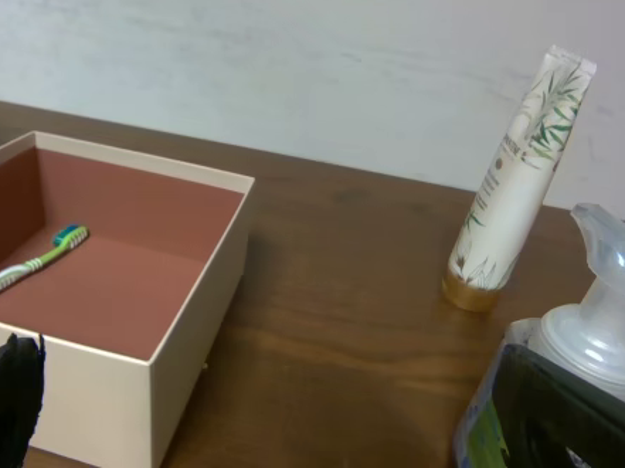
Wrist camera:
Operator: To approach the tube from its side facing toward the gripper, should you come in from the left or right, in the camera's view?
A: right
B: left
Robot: B: left
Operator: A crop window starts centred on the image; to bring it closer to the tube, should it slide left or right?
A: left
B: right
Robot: B: right
